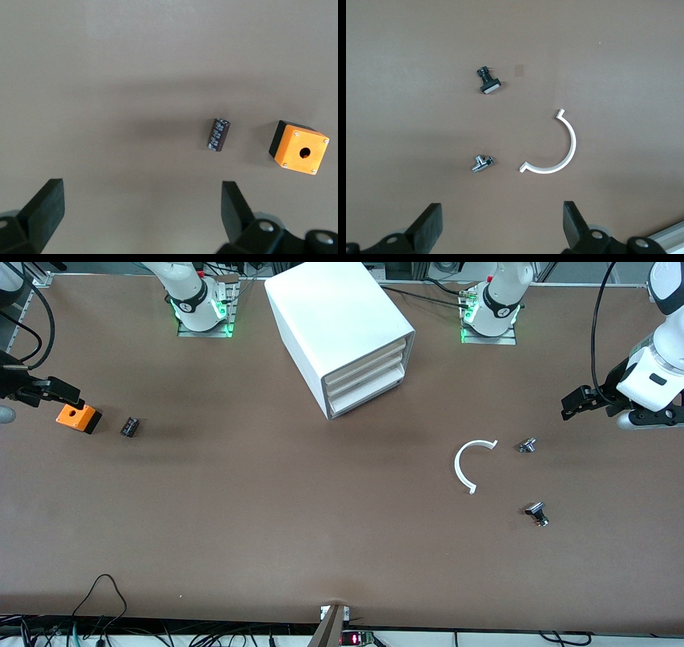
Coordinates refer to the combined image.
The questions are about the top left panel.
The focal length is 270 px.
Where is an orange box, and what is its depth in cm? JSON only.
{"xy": [298, 148], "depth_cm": 49.9}
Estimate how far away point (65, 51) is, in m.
0.53
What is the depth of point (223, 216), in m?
0.14
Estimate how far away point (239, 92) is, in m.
0.54
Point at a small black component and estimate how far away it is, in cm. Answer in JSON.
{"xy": [218, 133], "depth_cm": 53.1}
